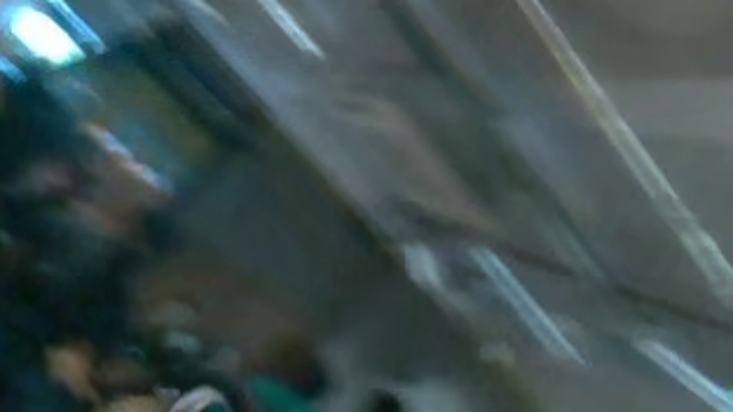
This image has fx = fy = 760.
Give an estimate of the distance between the surface at <488, 12> and the surface at <55, 31>. (in feet)
approx. 5.7 feet
Report the depth value at the surface at <443, 62>. (in feet)
approx. 10.4 feet
depth of the surface at <488, 12>
(in feet)
approx. 9.3 feet
Tell me how far it is between the surface at <509, 403> and the surface at <443, 62>. (in feet)
approx. 6.9 feet
Find the difference in distance from the camera, the surface at <223, 24> versus the surface at <55, 31>. (in feet)
approx. 2.0 feet
How far do you reckon the surface at <64, 106> is from the surface at <223, 24> in feet?
approx. 3.3 feet
Which one is more distant from the lens: the surface at <509, 403> or the surface at <64, 106>?
the surface at <509, 403>
What's the range from the camera to the surface at <207, 272> in feet?
approx. 10.3 feet
